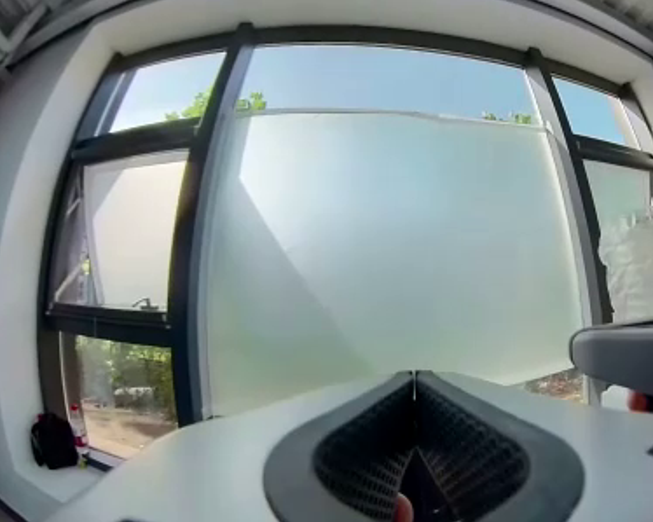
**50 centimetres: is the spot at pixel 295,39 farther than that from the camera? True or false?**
True

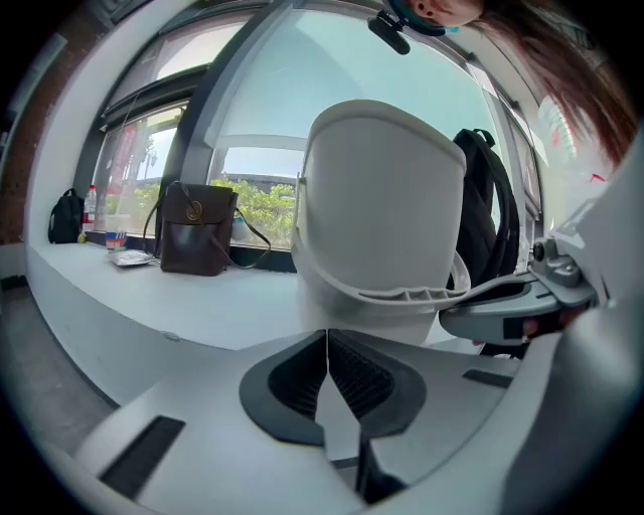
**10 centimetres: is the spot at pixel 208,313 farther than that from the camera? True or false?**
True

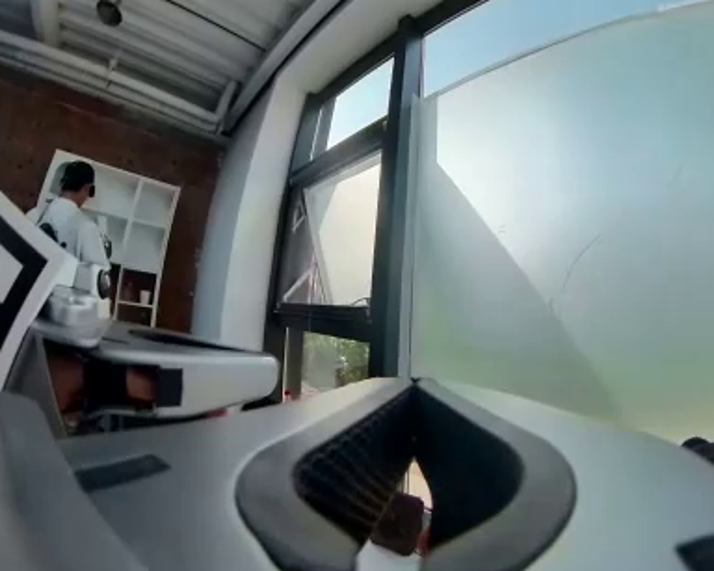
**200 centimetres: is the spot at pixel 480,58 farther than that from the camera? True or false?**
False

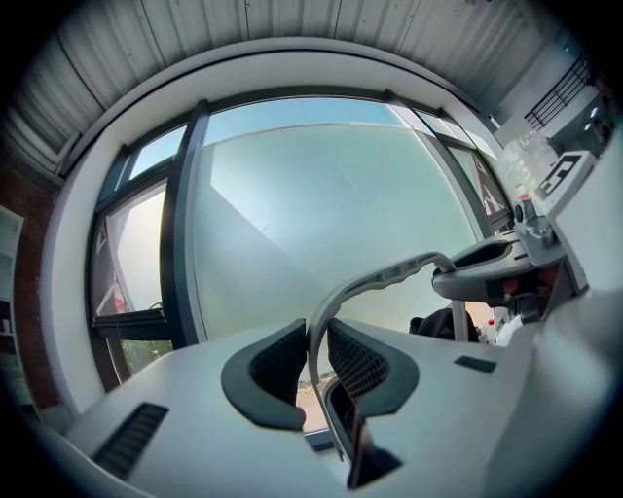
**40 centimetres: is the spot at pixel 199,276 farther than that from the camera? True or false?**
True

